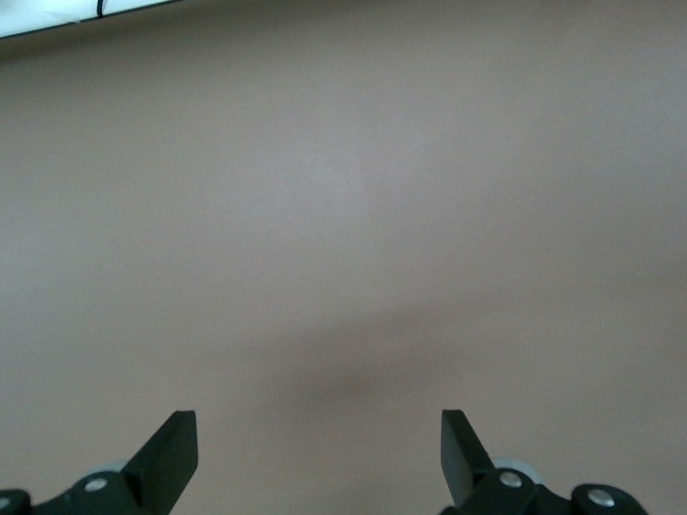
**How far into the scene is the spot at pixel (225, 82), counting from the camera in millimeters? A rough figure will do. Number only.**
555

**What is the depth value of the spot at pixel (529, 409) in millimeters? A rough figure will do. Number only.**
578

**Please estimate how far the spot at pixel (347, 96) lies from the spot at pixel (529, 409). (in millimeters) A rough figure will do. Number only.**
499

**distance camera the spot at pixel (658, 460)
(in millimeters) A rough figure will do. Number only.**
580

**How far away from the viewer does the spot at pixel (60, 367) sit in millimeters? A rough figure will do. Number only.**
590

**The spot at pixel (309, 190) closer than 1000 millimeters to the lens?**
yes

**How far into the scene is the spot at pixel (599, 221), counting from the camera in millimeters? A rough figure will do. Number only.**
558

**For this image, determine the depth of the spot at pixel (347, 96). (in millimeters) A rough figure will do. Number only.**
554

